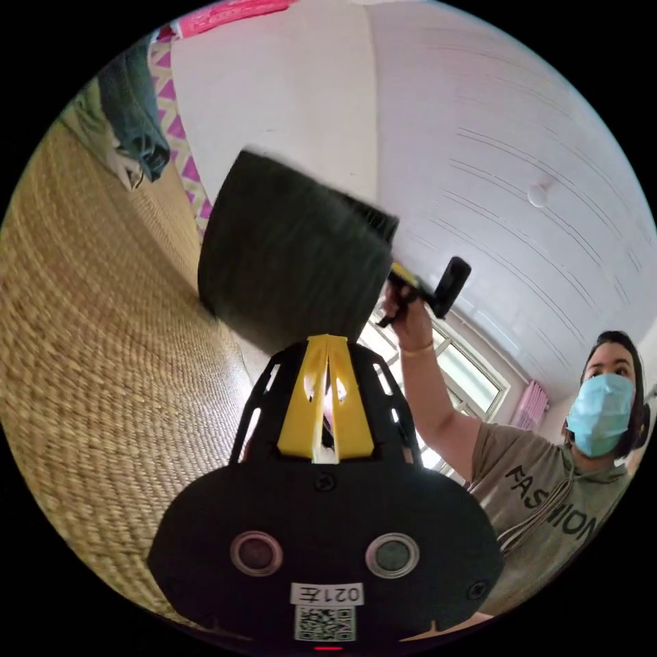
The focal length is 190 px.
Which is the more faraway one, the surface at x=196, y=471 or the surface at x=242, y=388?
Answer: The surface at x=242, y=388
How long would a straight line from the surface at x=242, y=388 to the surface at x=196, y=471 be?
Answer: Roughly 0.420 m
